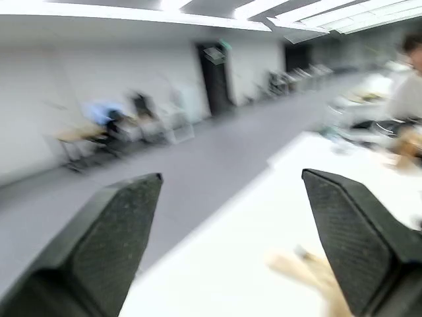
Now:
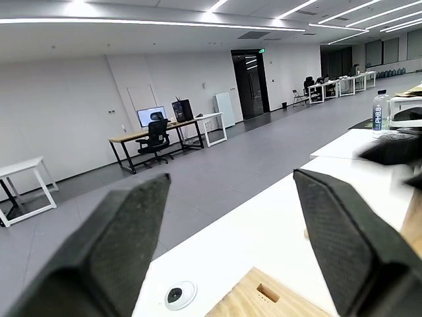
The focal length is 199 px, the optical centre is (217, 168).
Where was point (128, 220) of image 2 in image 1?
on the gripper
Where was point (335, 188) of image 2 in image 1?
on the gripper
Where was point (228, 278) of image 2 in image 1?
out of view
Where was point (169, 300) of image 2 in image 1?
out of view
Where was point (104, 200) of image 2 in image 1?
on the gripper
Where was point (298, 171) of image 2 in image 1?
on the gripper
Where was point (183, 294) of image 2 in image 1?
out of view
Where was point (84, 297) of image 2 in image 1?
on the gripper
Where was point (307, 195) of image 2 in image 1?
on the gripper
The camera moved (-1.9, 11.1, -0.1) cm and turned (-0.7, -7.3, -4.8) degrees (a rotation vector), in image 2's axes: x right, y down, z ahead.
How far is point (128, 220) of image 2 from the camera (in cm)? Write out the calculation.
In image 1: it moves with the camera, so can't triangulate
Depth ~ 6.5 cm
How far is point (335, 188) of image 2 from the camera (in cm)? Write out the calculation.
In image 1: it moves with the camera, so can't triangulate
Depth ~ 6.8 cm
